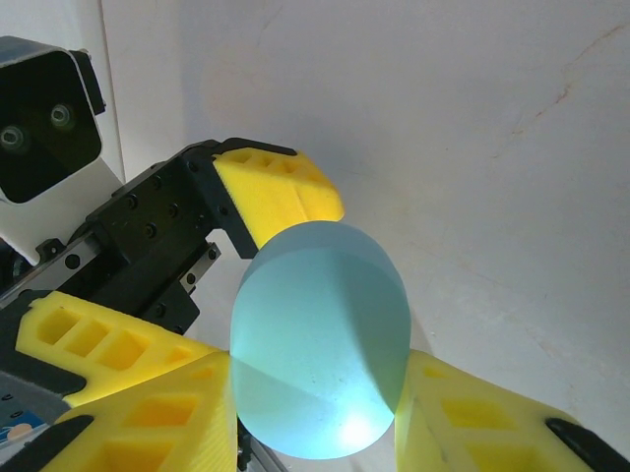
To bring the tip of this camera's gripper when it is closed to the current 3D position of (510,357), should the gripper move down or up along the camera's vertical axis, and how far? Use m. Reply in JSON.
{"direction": "down", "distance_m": 0.020}

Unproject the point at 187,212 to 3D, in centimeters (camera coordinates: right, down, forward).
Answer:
(-6.1, -1.1, 18.9)

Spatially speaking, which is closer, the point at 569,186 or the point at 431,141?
the point at 569,186

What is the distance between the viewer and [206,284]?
420mm

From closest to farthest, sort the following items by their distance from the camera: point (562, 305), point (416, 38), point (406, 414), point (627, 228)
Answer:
point (406, 414) → point (627, 228) → point (562, 305) → point (416, 38)

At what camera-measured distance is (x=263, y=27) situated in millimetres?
248

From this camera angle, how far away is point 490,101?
151 mm

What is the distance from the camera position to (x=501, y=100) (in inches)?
5.83

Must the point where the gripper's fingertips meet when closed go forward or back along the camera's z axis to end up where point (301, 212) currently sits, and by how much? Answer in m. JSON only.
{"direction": "forward", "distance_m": 0.078}

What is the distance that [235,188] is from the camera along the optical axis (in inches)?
7.17

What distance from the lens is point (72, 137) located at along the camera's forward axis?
0.141 meters

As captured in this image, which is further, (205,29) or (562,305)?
(205,29)

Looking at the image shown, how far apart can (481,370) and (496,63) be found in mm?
134

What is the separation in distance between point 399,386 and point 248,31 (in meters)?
0.255

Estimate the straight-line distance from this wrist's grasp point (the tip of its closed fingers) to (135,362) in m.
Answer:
0.047

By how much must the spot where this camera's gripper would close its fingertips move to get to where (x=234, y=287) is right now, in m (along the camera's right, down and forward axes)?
(-0.075, 0.015, 0.272)

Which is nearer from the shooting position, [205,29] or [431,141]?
[431,141]

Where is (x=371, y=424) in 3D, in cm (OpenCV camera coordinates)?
(1.3, 4.3, 8.7)

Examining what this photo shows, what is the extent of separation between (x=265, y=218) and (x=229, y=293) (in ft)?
0.691

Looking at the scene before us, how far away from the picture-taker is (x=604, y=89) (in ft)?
0.404

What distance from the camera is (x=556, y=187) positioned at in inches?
5.51

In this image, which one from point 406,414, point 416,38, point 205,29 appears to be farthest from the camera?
point 205,29

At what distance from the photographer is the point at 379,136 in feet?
0.645

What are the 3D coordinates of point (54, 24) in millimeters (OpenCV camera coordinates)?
(-344, -283, 510)

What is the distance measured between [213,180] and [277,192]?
36mm

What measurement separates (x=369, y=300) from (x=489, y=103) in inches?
4.45
